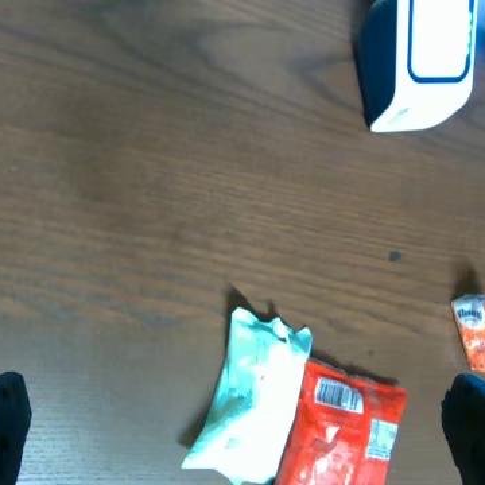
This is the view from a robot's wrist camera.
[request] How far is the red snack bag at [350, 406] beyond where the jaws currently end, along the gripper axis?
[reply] 19.7 cm.
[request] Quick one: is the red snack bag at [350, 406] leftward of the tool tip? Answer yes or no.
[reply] No.
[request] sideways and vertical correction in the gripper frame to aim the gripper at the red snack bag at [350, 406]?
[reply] Right: 9.9 cm and down: 21.1 cm.
